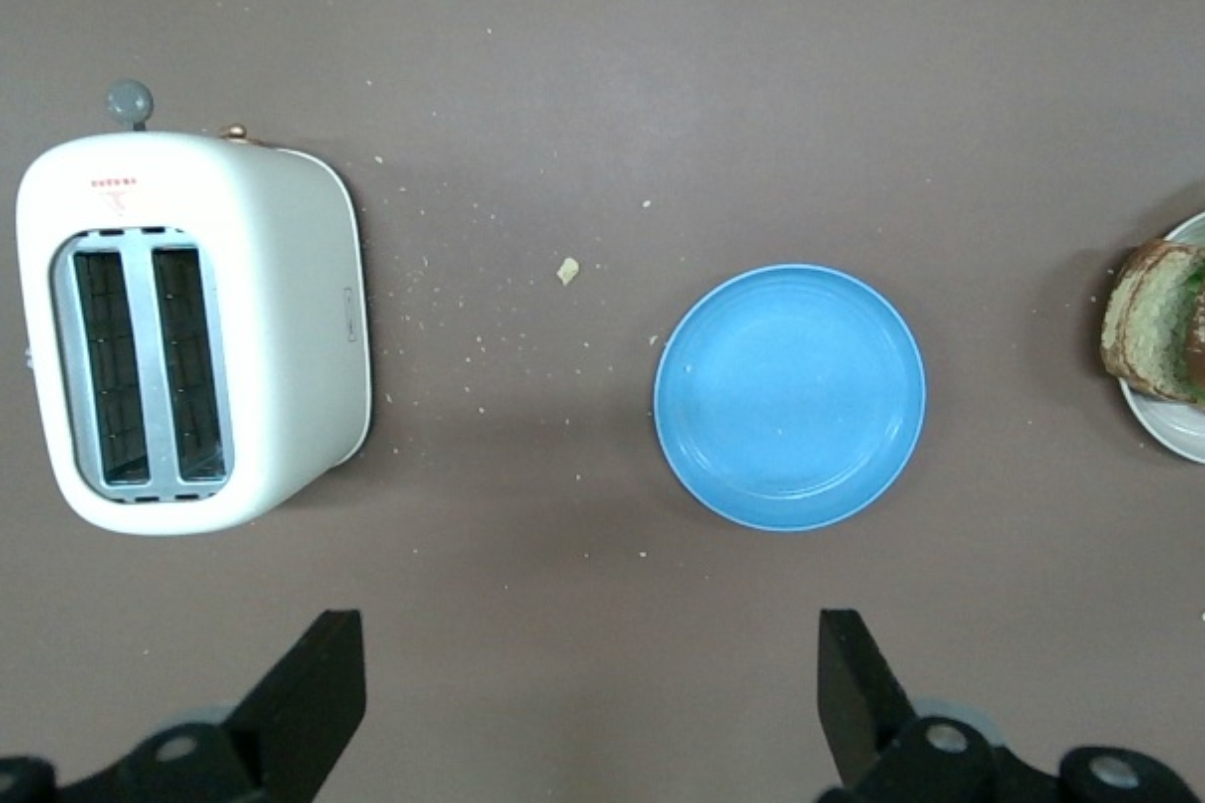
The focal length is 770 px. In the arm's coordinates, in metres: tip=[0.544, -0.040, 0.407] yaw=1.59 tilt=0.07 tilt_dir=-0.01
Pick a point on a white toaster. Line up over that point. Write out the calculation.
White toaster: at (191, 265)
Going straight down, the gripper lands at: (630, 331)
Gap right in the image ≈ -0.244 m
Gap up in the image ≈ 0.063 m
Image right, in the arm's axes = (cos(yaw), sin(yaw)) = (cos(1.59), sin(1.59)) = (-0.019, 1.000)
Image up, in the arm's axes = (-sin(yaw), cos(yaw)) = (-1.000, -0.019)
Move = gap right × image right + gap up × image up = -0.244 × (-0.019, 1.000) + 0.063 × (-1.000, -0.019) = (-0.058, -0.245) m
Target = tip + move = (0.544, -0.040) + (-0.058, -0.245) = (0.486, -0.285) m
Length of the move = √((-0.058)² + (-0.245)²) = 0.252 m
Lined up before the move (within 0.02 m)? 0.252 ≥ 0.02, so no
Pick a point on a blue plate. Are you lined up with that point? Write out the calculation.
Blue plate: at (788, 386)
Going straight down, the gripper lands at: (630, 331)
Gap right in the image ≈ 0.117 m
Gap up in the image ≈ -0.044 m
Image right, in the arm's axes = (cos(yaw), sin(yaw)) = (cos(1.59), sin(1.59)) = (-0.019, 1.000)
Image up, in the arm's axes = (-sin(yaw), cos(yaw)) = (-1.000, -0.019)
Move = gap right × image right + gap up × image up = 0.117 × (-0.019, 1.000) + (-0.044) × (-1.000, -0.019) = (0.042, 0.118) m
Target = tip + move = (0.544, -0.040) + (0.042, 0.118) = (0.586, 0.078) m
Length of the move = √(0.042² + 0.118²) = 0.125 m
Lined up (within 0.02 m)? 0.125 ≥ 0.02, so no
